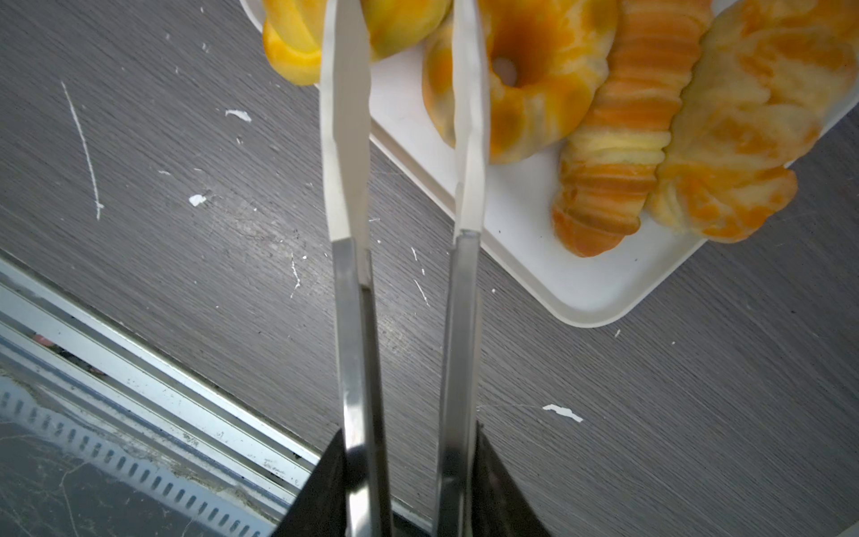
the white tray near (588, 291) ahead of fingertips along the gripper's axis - 11.8 cm
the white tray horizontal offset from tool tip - 12.7 cm right
